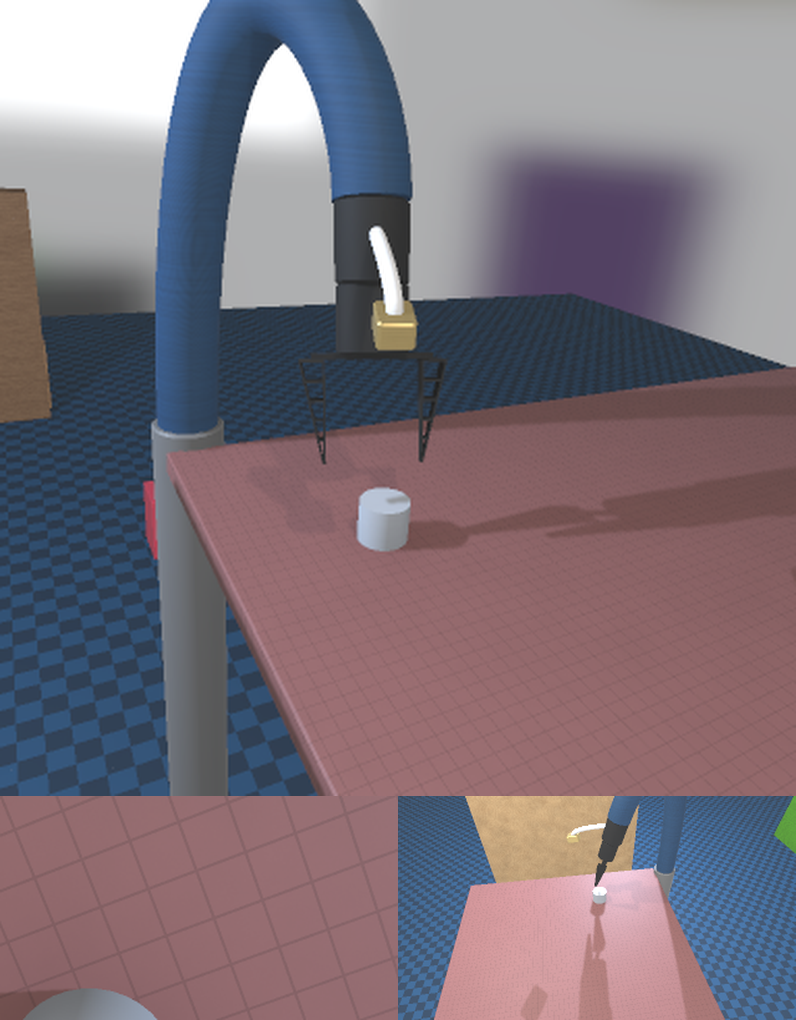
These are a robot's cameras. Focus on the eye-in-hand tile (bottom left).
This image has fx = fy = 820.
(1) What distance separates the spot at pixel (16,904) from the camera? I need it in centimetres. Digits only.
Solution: 23.7
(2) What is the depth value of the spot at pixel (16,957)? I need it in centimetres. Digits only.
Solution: 23.9
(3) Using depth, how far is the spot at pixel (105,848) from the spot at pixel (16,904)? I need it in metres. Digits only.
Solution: 0.031
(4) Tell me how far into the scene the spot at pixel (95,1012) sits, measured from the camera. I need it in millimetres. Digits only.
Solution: 220
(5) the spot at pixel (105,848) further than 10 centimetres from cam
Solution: Yes
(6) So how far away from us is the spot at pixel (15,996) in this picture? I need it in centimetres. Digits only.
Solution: 24.1
